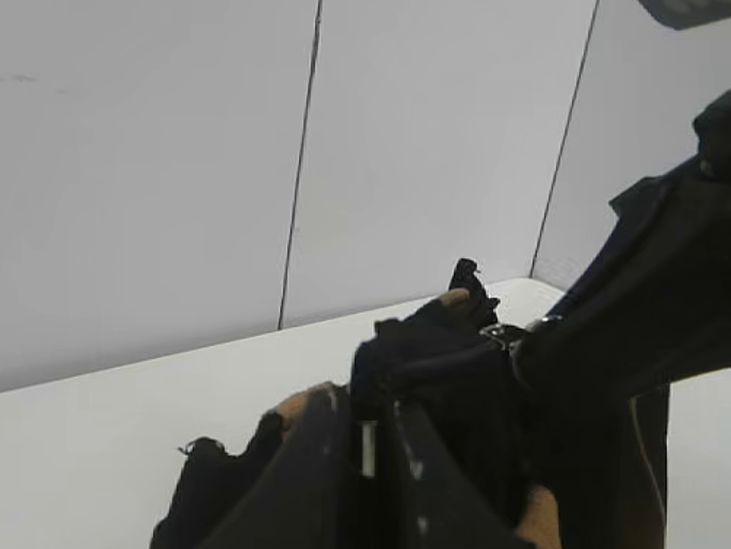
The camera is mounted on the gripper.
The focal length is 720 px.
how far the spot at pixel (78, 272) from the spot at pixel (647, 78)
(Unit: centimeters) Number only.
66.2
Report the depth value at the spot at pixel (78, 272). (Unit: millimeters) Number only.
536
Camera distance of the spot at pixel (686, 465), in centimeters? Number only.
56.7
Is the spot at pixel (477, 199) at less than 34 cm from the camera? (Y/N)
N.
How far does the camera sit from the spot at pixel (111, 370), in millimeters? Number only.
561
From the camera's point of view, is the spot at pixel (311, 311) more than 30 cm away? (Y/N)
Y.
